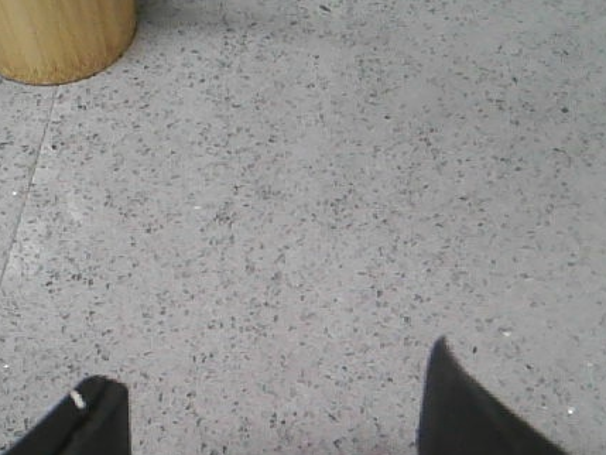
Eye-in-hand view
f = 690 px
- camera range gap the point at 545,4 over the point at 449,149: 0.05 meters
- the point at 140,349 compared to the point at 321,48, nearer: The point at 140,349
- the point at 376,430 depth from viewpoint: 0.25 meters
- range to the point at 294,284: 0.28 meters
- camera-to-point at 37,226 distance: 0.28 meters
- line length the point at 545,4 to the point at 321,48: 0.12 meters
